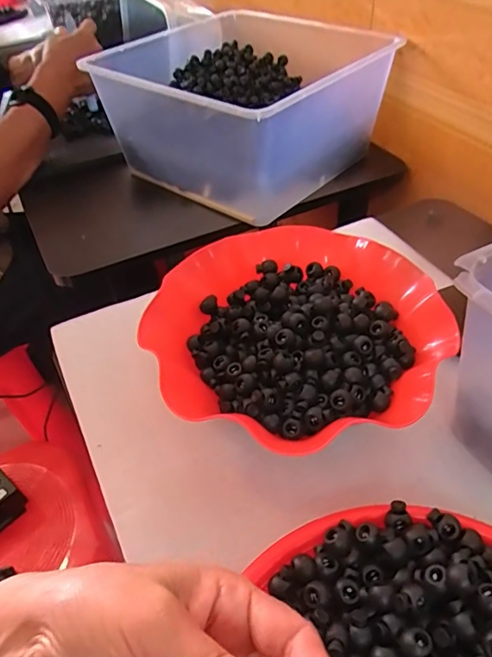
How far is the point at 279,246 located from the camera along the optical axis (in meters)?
0.457

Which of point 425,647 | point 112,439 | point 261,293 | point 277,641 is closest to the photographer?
point 277,641

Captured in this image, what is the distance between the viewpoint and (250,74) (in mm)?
743

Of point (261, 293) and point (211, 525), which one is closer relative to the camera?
point (211, 525)

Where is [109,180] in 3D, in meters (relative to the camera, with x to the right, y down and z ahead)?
(-0.195, -0.211, 0.716)

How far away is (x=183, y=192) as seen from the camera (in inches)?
26.00

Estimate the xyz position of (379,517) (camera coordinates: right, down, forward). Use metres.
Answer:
(0.083, 0.117, 0.294)

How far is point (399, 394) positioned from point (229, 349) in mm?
138

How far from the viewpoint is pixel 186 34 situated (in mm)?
737

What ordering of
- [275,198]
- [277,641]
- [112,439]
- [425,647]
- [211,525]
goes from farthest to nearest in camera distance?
[275,198] → [112,439] → [211,525] → [425,647] → [277,641]

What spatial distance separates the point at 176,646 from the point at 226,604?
1.33 inches

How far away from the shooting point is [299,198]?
0.642m

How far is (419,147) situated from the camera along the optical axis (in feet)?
2.236

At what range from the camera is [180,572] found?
0.704 ft

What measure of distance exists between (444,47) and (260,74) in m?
0.271

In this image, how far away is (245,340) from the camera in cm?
38.7

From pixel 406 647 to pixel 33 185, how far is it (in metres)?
0.686

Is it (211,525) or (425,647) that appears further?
(211,525)

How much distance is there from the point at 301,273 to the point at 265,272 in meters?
0.033

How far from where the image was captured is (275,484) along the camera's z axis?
0.340m

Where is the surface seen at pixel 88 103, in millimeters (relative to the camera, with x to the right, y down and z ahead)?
(-250, -357, 805)

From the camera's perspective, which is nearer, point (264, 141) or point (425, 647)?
point (425, 647)

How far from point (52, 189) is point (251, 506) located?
1.832 feet
